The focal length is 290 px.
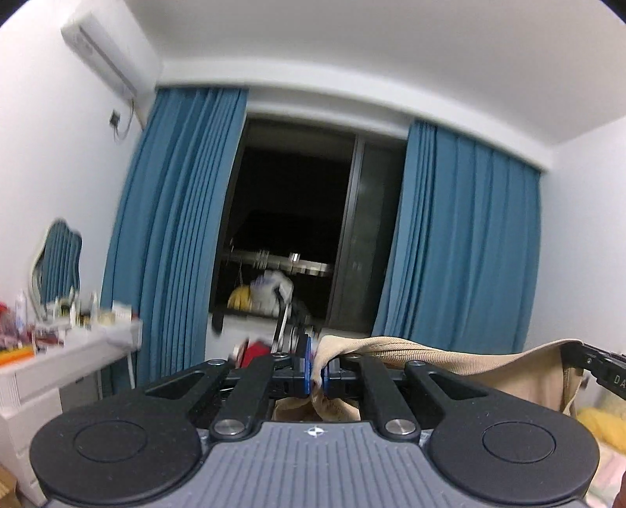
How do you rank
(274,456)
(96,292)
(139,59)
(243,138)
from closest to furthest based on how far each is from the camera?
1. (274,456)
2. (139,59)
3. (96,292)
4. (243,138)

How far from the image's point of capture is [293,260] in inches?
84.91

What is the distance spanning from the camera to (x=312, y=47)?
4.883ft

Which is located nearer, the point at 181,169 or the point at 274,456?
the point at 274,456

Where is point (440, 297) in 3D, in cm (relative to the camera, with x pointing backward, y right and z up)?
(-184.6, 82.4, -16.3)

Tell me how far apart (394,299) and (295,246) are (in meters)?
0.825

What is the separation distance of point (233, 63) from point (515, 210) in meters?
2.369

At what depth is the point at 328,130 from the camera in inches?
80.29

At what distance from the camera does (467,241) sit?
1.852 metres

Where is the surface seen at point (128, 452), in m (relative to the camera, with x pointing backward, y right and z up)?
(-0.045, -0.041, -0.039)

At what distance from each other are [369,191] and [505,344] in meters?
1.567

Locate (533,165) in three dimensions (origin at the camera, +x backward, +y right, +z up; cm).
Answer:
(-185.1, 181.6, 90.6)

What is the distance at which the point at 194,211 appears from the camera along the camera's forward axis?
5.882 ft

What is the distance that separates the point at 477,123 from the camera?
1752mm

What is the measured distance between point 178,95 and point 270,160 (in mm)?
956

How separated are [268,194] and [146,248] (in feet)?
3.194

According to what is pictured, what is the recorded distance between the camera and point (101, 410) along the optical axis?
0.180ft

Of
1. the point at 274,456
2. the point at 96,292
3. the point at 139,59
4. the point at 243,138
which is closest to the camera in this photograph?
the point at 274,456

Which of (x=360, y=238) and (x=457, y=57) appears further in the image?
(x=360, y=238)

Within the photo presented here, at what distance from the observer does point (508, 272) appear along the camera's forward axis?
186.2 cm

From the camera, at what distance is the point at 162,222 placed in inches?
70.56

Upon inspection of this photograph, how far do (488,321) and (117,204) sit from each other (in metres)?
2.829

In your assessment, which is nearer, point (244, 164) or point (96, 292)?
point (96, 292)
